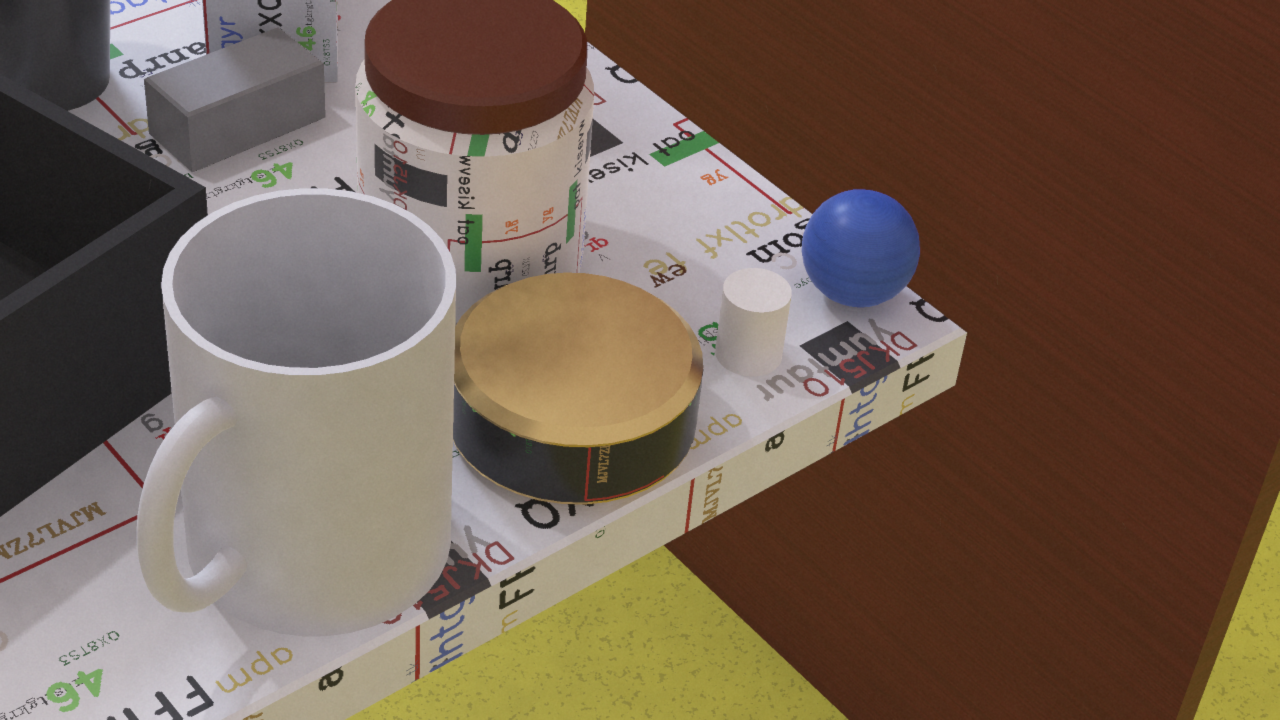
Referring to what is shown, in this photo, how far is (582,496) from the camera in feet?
2.338

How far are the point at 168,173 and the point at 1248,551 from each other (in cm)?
62.5

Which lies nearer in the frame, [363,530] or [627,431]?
[363,530]

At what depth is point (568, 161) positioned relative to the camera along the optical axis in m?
0.749

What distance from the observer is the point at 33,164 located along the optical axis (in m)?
0.753

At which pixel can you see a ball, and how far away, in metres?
(860, 248), 0.776 metres

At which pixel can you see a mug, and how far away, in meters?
[305,449], 0.618 meters

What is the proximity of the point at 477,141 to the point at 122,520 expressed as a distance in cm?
16.8

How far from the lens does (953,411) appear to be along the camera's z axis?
123.3 centimetres

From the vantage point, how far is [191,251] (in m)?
0.641

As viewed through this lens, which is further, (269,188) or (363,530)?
(269,188)

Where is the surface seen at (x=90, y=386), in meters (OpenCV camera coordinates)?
(-0.177, 0.009, 0.707)

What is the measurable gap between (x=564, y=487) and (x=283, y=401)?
0.131 meters

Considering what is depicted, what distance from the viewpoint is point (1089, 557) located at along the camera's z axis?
1.189m

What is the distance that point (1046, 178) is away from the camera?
1.101m

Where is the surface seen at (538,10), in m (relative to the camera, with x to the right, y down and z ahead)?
(-0.035, -0.121, 0.758)

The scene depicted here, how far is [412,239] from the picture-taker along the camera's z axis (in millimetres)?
656

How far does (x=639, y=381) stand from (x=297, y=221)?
12.5 cm

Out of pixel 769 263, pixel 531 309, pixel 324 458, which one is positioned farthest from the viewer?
pixel 769 263
